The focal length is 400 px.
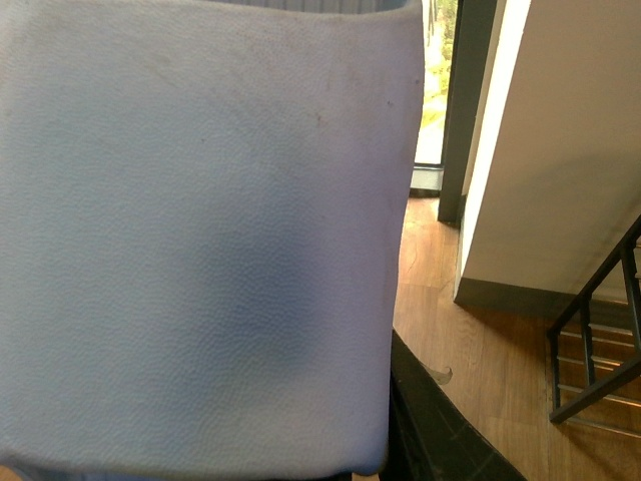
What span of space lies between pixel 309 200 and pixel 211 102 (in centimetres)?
2.1

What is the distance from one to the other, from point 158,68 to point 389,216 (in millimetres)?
44

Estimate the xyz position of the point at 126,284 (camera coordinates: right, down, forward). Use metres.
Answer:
(-0.030, 0.006, 0.061)

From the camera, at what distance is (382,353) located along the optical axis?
0.072 meters

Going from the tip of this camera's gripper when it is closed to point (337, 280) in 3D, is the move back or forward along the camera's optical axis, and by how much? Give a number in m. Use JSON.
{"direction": "back", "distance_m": 0.036}

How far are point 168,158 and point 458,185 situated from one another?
940 millimetres

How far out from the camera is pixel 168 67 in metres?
0.062

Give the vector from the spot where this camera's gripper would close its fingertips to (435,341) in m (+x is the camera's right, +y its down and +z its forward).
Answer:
(0.208, 0.158, 0.652)

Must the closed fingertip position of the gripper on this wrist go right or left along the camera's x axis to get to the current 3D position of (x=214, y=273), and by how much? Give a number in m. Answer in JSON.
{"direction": "left", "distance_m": 0.025}

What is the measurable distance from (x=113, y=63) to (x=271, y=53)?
2.5 cm

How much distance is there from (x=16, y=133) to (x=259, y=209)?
0.129 ft

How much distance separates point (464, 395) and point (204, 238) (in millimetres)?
732

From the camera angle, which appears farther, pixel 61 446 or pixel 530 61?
pixel 530 61

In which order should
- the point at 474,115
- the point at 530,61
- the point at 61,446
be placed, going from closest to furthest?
1. the point at 61,446
2. the point at 530,61
3. the point at 474,115

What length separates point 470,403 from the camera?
2.241 ft

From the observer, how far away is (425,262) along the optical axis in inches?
34.18

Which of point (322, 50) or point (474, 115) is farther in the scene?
point (474, 115)

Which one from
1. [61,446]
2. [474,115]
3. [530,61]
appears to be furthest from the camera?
[474,115]

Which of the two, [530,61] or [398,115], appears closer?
[398,115]

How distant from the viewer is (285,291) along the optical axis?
6.4cm

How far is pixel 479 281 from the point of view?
2.459 ft

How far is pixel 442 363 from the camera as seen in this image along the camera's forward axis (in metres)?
0.728

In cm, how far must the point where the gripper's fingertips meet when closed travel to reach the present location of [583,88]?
46.4

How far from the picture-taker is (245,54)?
0.062 metres

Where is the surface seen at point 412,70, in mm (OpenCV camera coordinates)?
(16, -31, 70)

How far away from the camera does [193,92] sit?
62 millimetres

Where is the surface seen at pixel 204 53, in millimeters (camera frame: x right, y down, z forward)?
(-18, -30, 62)
